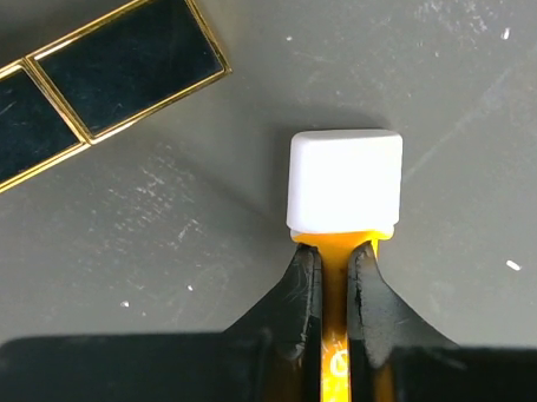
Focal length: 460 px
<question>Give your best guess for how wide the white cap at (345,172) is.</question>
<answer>0.032m</answer>
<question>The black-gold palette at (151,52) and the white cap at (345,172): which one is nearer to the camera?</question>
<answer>the black-gold palette</answer>
